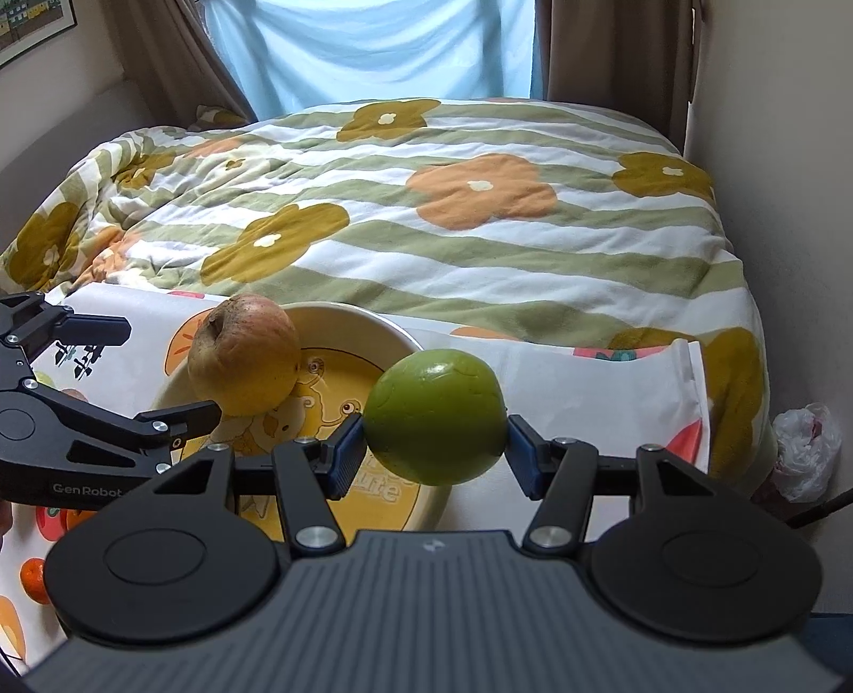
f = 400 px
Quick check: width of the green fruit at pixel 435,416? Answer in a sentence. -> The breadth of the green fruit at pixel 435,416 is about 47 millimeters.
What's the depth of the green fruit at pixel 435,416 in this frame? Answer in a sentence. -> Along the camera's viewing axis, the green fruit at pixel 435,416 is 119 millimeters out.
